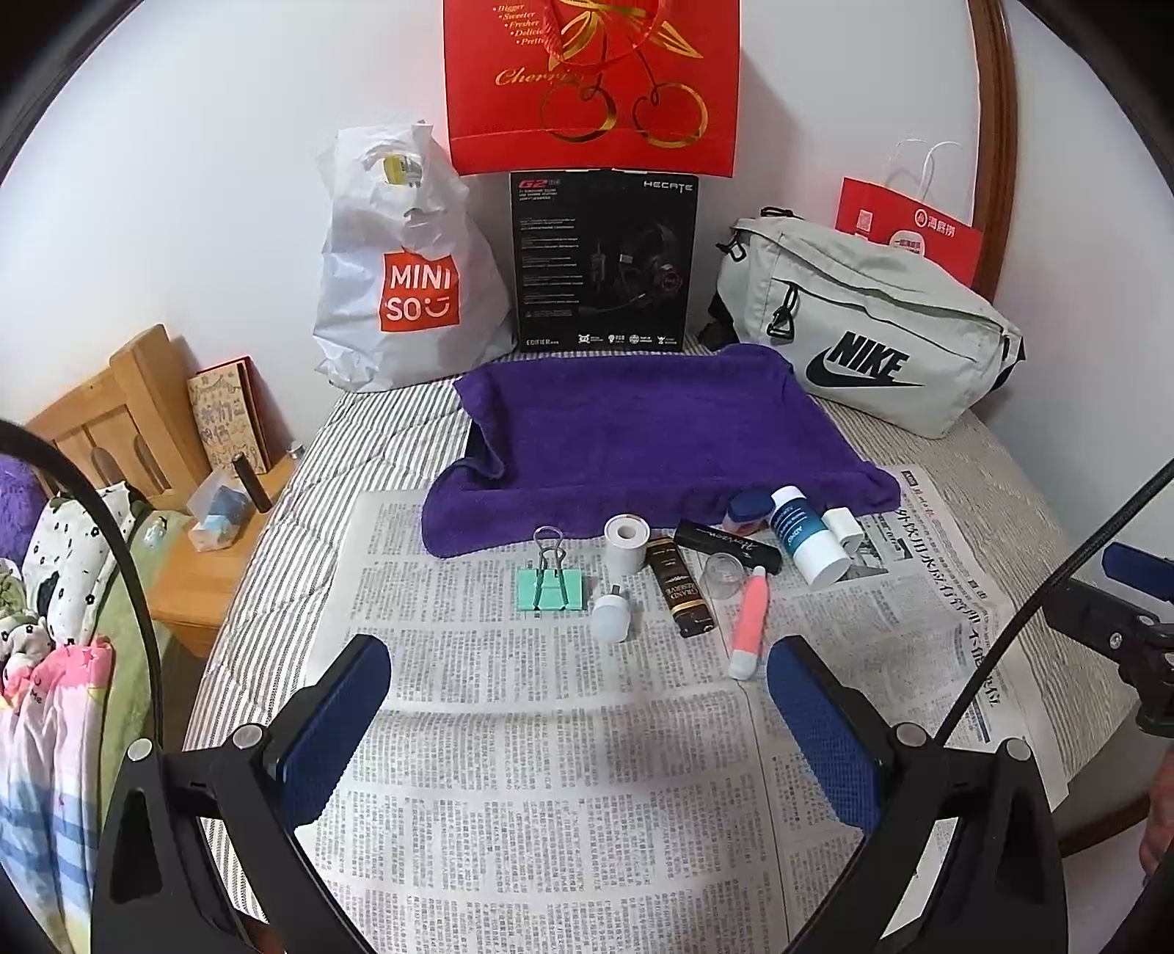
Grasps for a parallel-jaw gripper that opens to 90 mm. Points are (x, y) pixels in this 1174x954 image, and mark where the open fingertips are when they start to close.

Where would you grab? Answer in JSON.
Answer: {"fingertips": [[575, 622], [646, 624]]}

